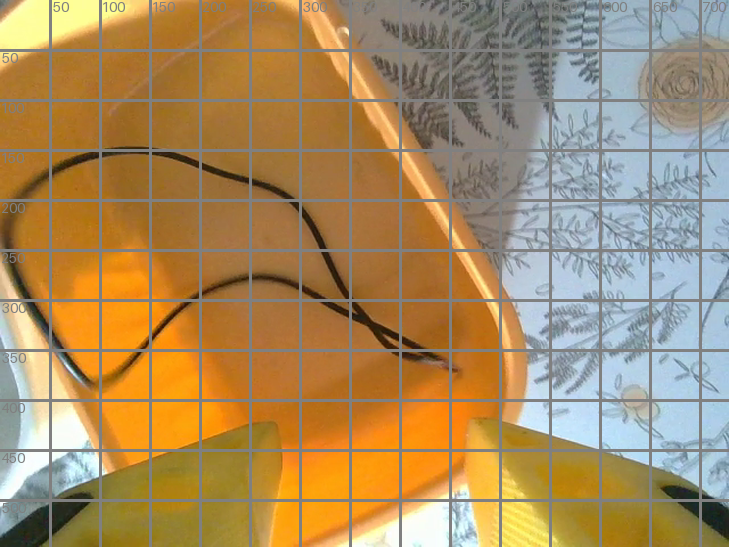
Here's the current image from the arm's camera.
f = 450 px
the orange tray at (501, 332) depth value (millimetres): 144
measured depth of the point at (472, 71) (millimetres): 207
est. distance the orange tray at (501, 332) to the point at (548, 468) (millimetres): 76
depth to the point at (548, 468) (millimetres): 70
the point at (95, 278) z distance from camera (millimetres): 210
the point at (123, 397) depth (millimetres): 190
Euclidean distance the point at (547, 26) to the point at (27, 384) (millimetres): 271
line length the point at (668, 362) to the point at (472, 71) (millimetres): 158
